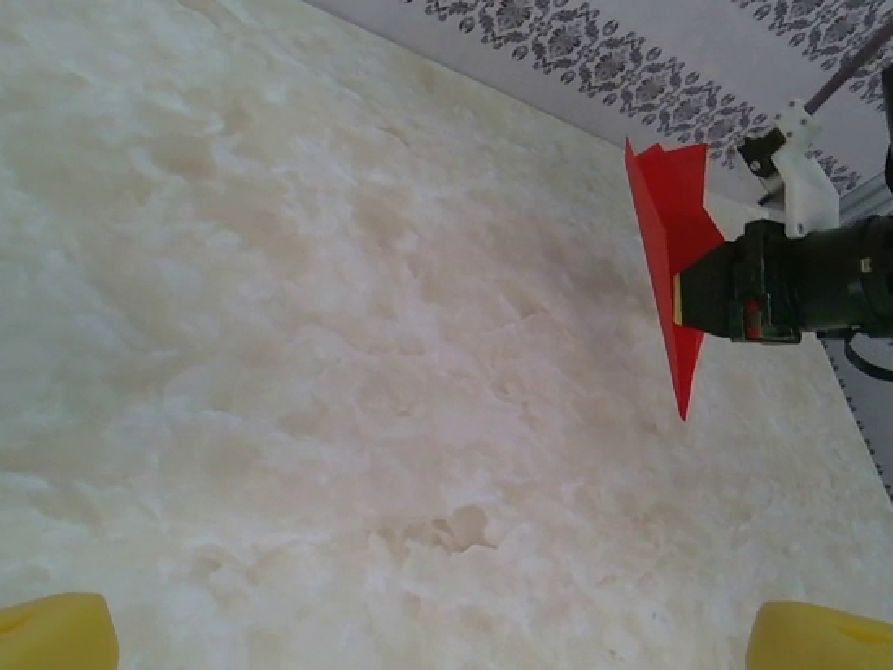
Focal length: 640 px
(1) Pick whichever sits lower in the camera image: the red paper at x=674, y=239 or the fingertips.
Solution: the fingertips
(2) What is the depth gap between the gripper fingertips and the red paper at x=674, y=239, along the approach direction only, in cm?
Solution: 34.1cm
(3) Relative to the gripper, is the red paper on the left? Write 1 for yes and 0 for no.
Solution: 0
